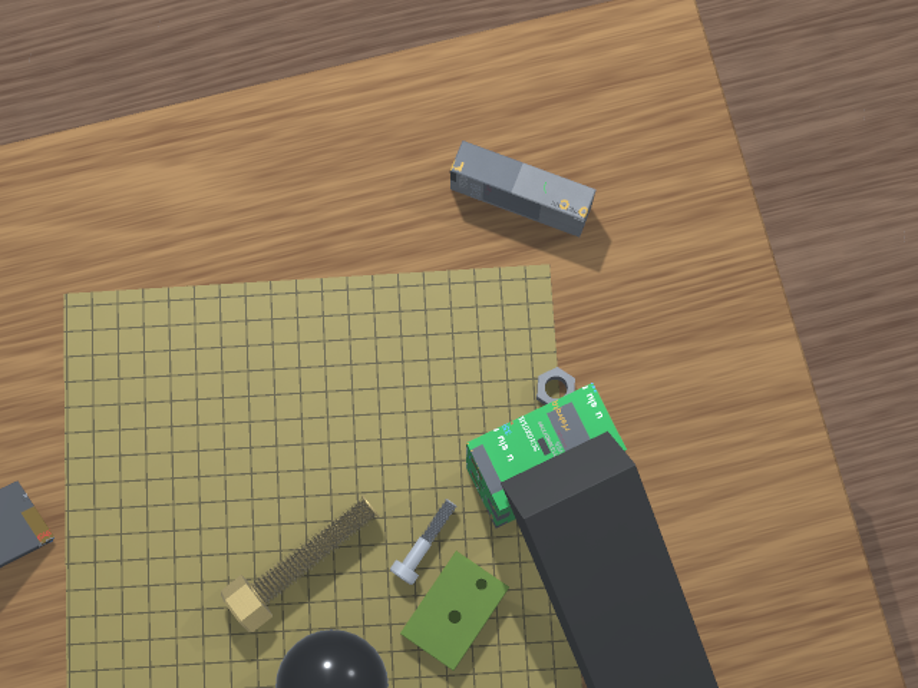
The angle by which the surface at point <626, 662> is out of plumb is 53 degrees.
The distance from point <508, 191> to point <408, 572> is 27.4 cm.
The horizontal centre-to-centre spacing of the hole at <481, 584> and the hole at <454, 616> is 2.8 cm.
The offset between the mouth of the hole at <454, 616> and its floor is 1.1 cm.
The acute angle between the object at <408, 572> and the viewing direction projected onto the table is 35 degrees.
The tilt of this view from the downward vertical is 12 degrees.
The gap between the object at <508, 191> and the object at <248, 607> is 23.2 cm.
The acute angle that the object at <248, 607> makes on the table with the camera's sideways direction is 38 degrees.
